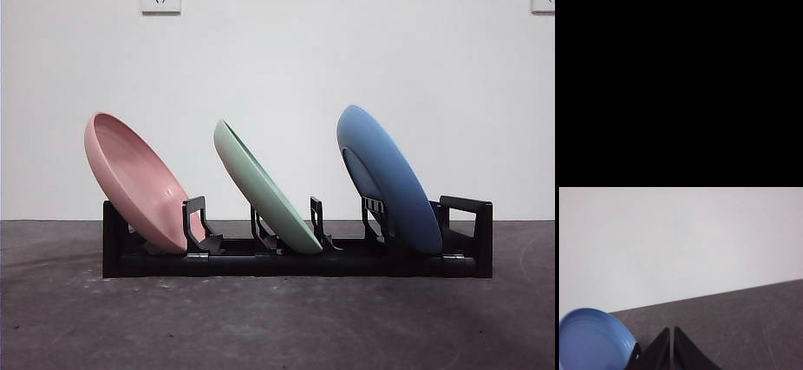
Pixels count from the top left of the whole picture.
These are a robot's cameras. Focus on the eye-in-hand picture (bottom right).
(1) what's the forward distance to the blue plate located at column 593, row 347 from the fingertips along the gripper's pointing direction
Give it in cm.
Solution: 18.1
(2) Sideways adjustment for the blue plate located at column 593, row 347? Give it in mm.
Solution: left 141
